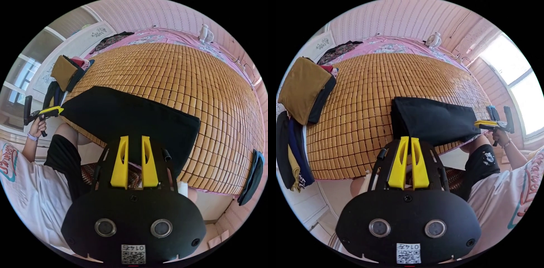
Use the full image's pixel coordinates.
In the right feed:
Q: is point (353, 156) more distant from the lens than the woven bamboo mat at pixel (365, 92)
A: no
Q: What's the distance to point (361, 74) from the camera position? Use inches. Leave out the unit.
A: 12.8
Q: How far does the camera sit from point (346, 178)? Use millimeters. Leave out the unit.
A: 219
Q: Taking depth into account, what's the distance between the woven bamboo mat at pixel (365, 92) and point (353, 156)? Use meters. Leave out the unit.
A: 0.292
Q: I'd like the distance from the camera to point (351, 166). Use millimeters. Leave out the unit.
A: 232
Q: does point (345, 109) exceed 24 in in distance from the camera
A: no
